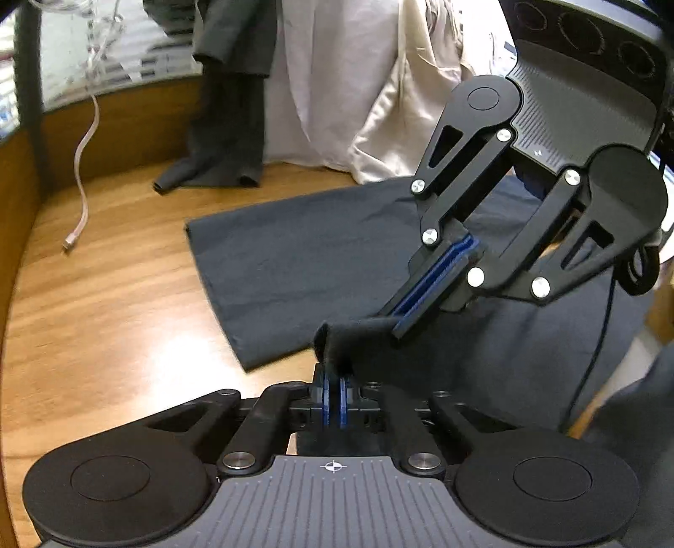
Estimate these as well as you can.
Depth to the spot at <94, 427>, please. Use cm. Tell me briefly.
About 15.0 centimeters.
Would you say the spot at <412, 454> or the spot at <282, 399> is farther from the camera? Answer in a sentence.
That's the spot at <282, 399>.
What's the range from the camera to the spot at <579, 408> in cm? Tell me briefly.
22.4 centimeters, roughly.
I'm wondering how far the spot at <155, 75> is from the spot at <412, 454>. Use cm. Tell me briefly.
49.1 centimeters or so.
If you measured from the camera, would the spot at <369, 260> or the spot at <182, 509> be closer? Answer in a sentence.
It's the spot at <182, 509>.
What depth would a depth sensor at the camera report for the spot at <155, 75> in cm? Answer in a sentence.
I'd estimate 31.2 centimeters.
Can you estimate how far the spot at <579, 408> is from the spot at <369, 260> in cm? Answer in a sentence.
The distance is about 26.4 centimeters.
